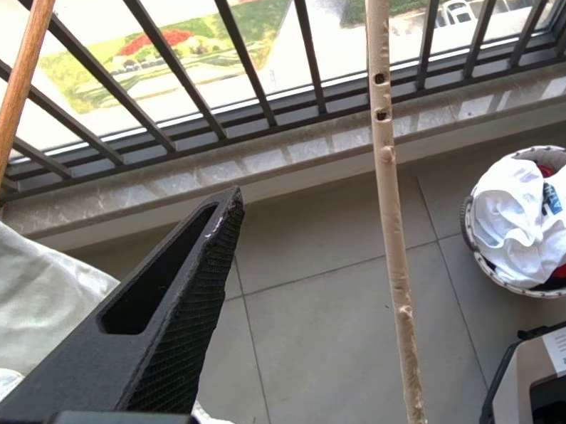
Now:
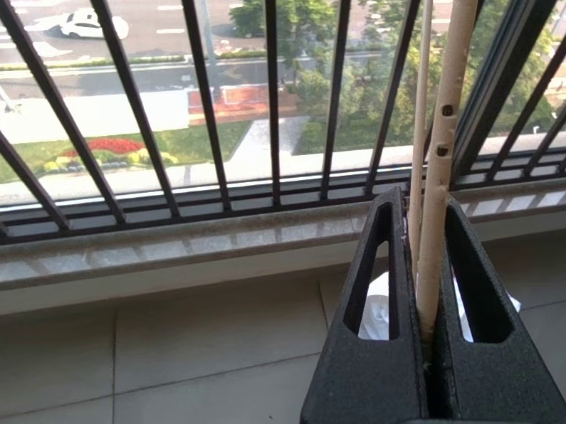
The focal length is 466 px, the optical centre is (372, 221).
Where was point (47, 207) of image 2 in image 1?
[151, 130]
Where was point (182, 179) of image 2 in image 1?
[272, 83]
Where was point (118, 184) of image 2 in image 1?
[211, 97]
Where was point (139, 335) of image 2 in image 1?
[254, 241]
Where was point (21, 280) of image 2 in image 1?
[145, 204]
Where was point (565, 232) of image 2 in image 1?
out of view
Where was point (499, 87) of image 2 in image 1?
out of view
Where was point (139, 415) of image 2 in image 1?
[268, 311]
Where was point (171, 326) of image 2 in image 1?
[281, 230]
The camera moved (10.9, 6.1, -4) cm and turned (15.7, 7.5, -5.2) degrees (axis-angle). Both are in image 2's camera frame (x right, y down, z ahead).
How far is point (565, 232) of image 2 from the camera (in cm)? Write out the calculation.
Same point in image 1: out of view, so can't triangulate
Depth by eye ≈ 166.1 cm
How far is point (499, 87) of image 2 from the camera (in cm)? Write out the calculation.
Same point in image 1: out of view, so can't triangulate
Depth by eye ≈ 108.0 cm
